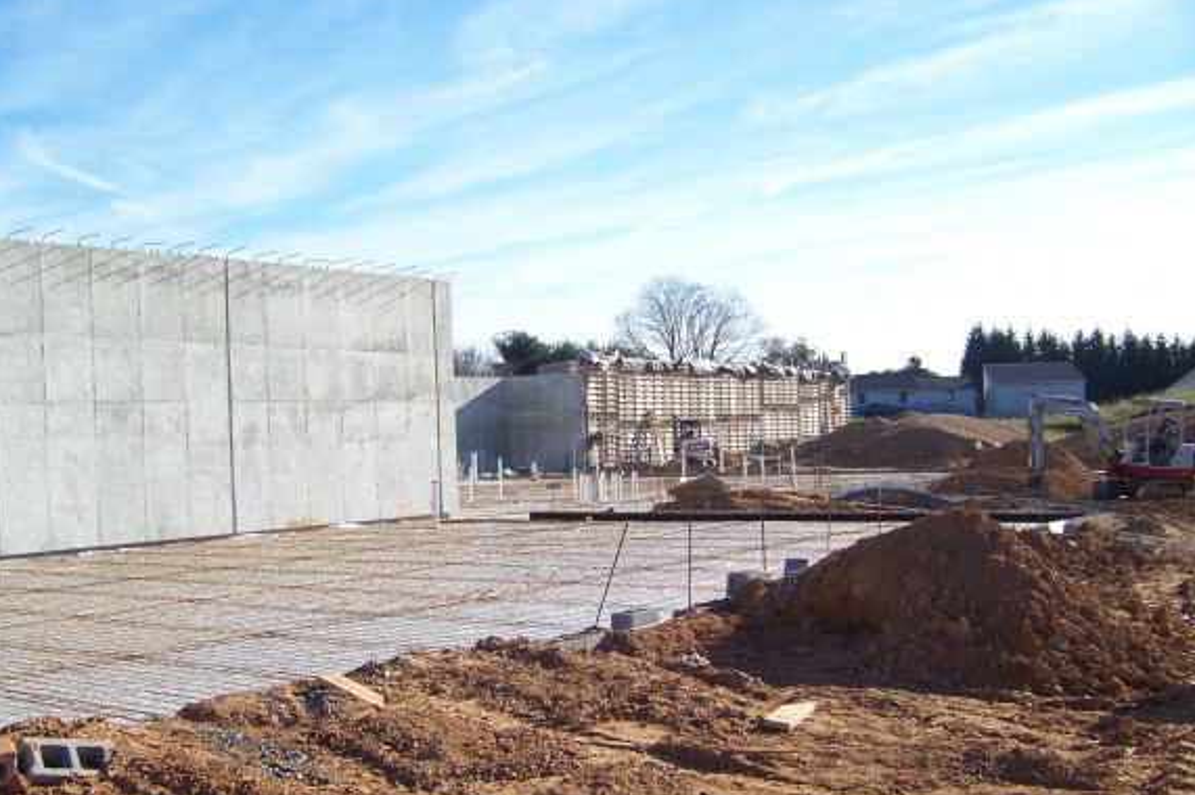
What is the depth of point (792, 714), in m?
7.744
